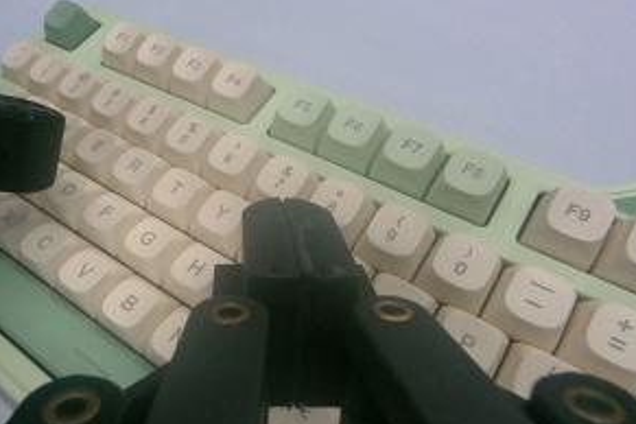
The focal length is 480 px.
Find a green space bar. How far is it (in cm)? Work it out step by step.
Position in the image: (57, 335)
Opposite edges: (31, 355), (69, 304)
Size in the image = √((69 - 31)² + (355 - 304)²) = 64 px
Real size ≈ 1.7 cm
Distance = focal length × real size / size in the image = 480 × 1.7 / 64 = 12.8 cm
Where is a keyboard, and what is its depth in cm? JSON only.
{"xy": [556, 267], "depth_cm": 12.5}
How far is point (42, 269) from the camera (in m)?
0.14
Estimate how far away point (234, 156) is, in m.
0.15
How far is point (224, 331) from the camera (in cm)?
6.8
